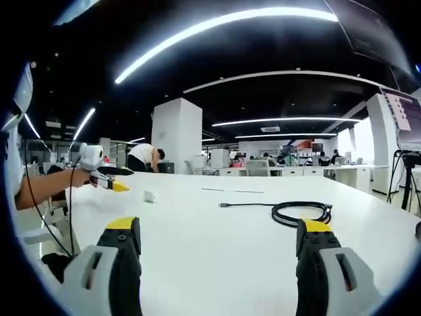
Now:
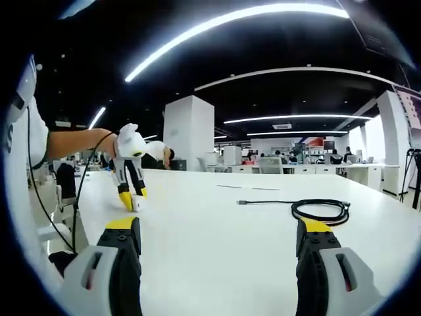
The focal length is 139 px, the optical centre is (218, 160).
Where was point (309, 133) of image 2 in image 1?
[298, 135]
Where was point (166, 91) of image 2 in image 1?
[156, 93]
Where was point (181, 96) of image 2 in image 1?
[170, 98]
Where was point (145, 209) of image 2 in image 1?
[136, 213]
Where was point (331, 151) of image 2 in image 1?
[319, 153]
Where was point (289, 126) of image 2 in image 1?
[278, 129]
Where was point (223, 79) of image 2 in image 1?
[212, 82]
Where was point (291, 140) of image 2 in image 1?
[280, 143]
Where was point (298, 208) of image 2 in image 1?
[279, 211]
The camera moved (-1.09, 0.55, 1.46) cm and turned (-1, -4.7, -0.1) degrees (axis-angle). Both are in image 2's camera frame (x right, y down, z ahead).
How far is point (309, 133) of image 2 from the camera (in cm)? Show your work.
Match in image 1: (298, 135)
Lens distortion: too large to triangulate
Estimated depth ≈ 516.0 cm
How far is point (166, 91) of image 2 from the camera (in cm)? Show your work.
Match in image 1: (156, 93)
Lens distortion: too large to triangulate
Estimated depth ≈ 321.7 cm
